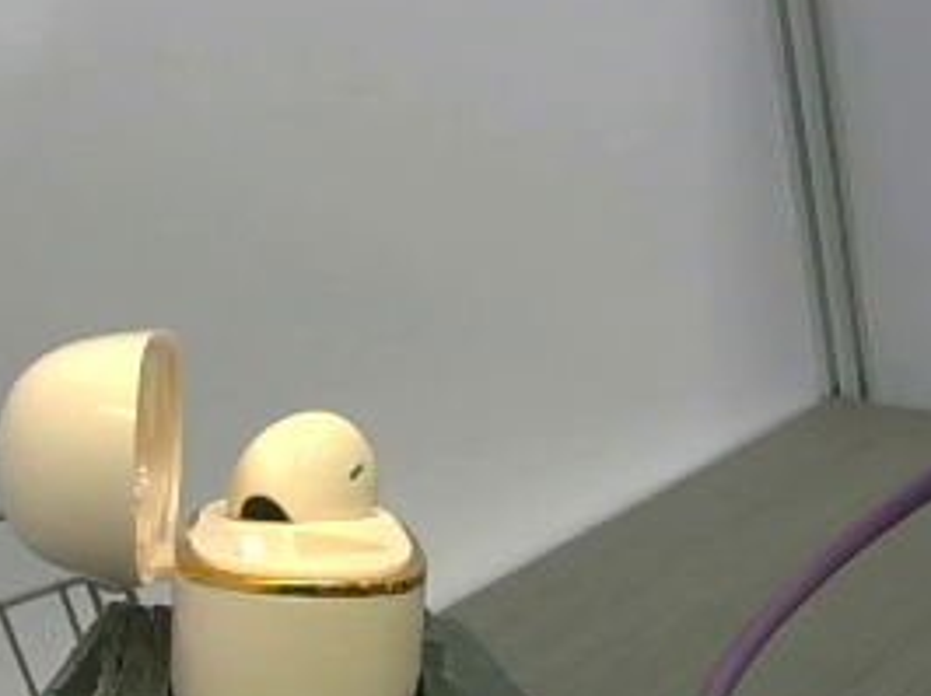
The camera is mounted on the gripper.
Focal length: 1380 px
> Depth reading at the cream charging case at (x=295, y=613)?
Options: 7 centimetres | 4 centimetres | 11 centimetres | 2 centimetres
11 centimetres
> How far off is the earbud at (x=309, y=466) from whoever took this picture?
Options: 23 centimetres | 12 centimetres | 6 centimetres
12 centimetres
